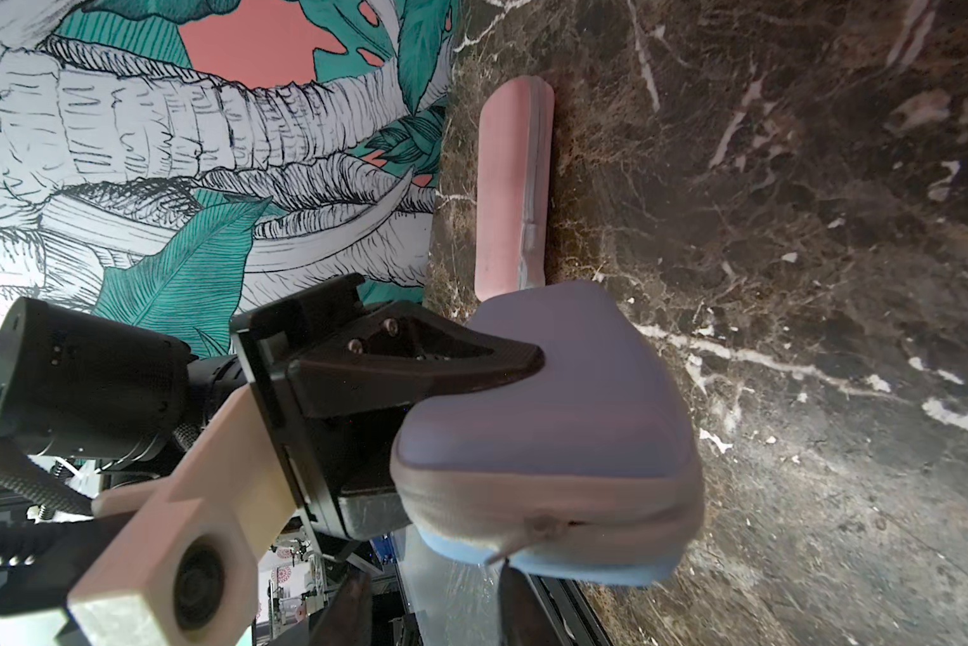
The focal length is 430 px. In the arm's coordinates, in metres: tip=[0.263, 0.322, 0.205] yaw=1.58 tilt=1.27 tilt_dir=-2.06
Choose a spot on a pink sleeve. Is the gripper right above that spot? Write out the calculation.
Pink sleeve: pixel (509, 184)
Where the gripper would land: (919, 497)
Gap right in the picture ≈ -0.214 m
Gap up in the picture ≈ 0.174 m
Picture right, in the arm's axes = (cos(yaw), sin(yaw)) = (cos(1.58), sin(1.58)) = (-0.009, 1.000)
Picture up, in the arm's axes = (-sin(yaw), cos(yaw)) = (-1.000, -0.009)
Move = gap right · picture right + gap up · picture up = -0.214 · (-0.009, 1.000) + 0.174 · (-1.000, -0.009) = (-0.172, -0.216) m
New position = tip + move = (0.263, 0.322) + (-0.172, -0.216) = (0.091, 0.106) m
Length of the move = √((-0.172)² + (-0.216)²) = 0.276 m
Lined up (within 0.02 m)? 0.276 ≥ 0.02, so no
